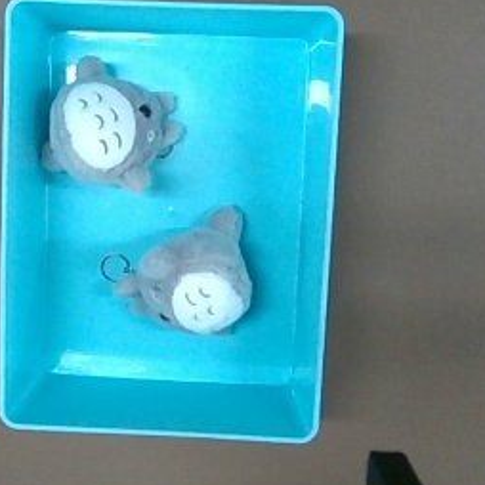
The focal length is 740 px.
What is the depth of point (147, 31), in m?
0.62
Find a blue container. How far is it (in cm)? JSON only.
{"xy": [251, 73], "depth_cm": 63.0}
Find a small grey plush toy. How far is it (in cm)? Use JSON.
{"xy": [109, 128], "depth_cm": 56.8}
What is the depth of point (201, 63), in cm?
63.1
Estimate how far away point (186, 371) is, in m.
0.66
